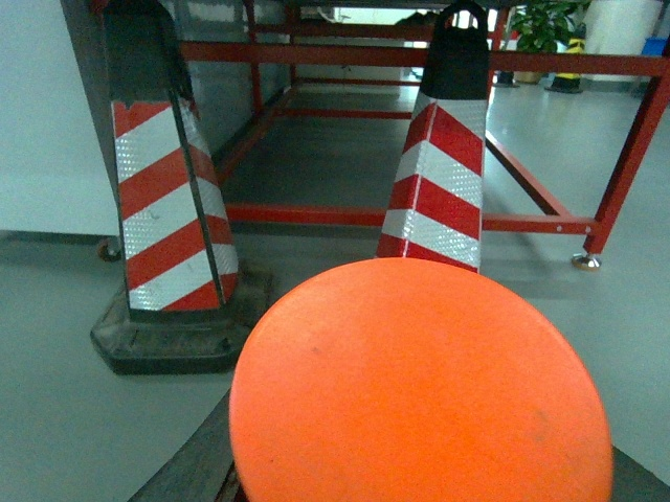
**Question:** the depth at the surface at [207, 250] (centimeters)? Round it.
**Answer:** approx. 81 cm

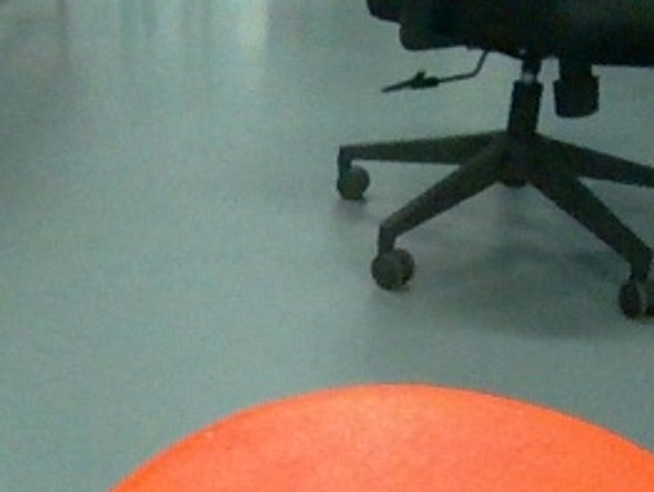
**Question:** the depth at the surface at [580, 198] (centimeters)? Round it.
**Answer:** approx. 160 cm

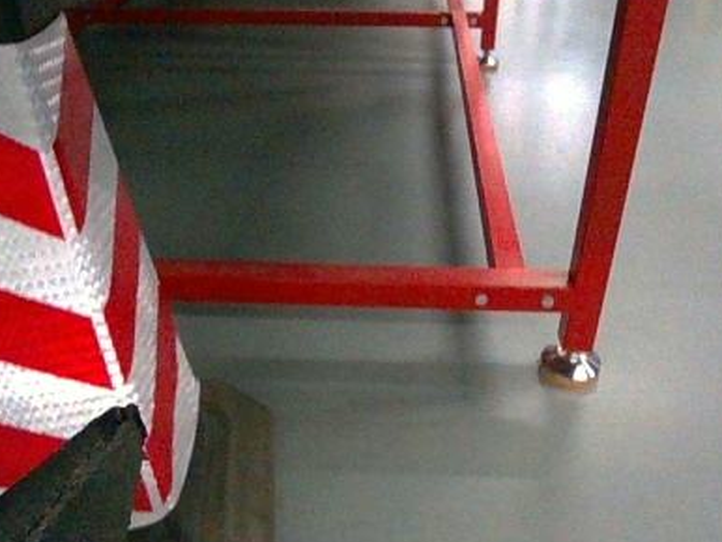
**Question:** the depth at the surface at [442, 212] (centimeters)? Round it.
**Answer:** approx. 137 cm

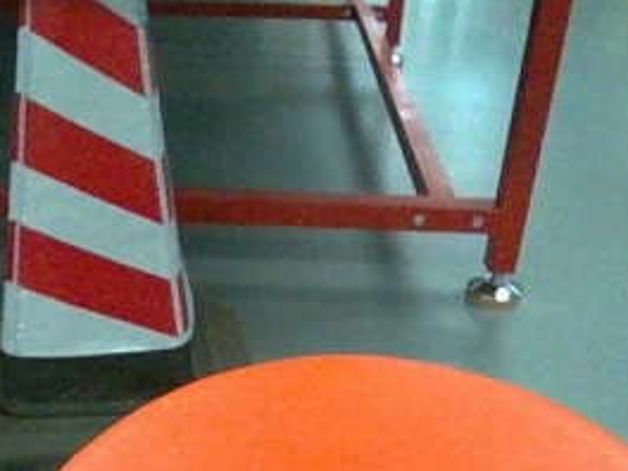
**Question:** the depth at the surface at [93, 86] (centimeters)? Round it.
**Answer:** approx. 95 cm

